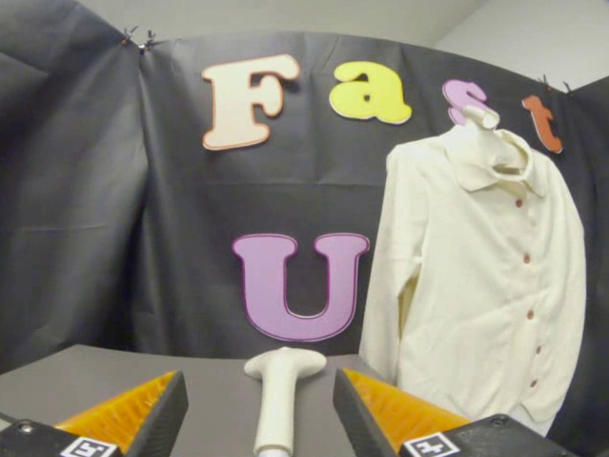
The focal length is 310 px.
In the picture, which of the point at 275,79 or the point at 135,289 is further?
the point at 275,79

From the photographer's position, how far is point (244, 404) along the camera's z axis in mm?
289

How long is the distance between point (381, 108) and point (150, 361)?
872mm

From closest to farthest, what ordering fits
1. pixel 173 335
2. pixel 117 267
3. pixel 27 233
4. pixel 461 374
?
1. pixel 461 374
2. pixel 27 233
3. pixel 117 267
4. pixel 173 335

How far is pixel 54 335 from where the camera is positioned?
391 mm

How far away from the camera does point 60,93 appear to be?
1.489 ft

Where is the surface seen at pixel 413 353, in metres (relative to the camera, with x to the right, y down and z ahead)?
(0.142, 0.177, 0.350)

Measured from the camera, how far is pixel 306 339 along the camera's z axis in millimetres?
679

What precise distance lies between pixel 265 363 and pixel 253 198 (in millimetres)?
469

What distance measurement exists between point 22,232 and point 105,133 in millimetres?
345

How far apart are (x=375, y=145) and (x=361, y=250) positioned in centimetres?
31.9

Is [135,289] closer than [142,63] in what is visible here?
Yes

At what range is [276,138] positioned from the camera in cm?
74.7

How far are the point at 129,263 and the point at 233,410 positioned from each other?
0.467m

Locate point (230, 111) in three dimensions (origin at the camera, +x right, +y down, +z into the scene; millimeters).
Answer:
(-186, -355, 748)

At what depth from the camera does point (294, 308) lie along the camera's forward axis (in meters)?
0.692

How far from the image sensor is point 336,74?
81.3 cm

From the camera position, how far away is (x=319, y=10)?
1.874 meters

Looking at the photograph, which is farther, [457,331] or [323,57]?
[323,57]

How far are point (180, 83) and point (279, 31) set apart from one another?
1.322ft

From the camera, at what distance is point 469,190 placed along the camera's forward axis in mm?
406

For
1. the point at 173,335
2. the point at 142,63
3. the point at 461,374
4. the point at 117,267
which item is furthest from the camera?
the point at 142,63

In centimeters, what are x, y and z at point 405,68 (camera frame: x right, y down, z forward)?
(34.6, -60.1, 86.2)
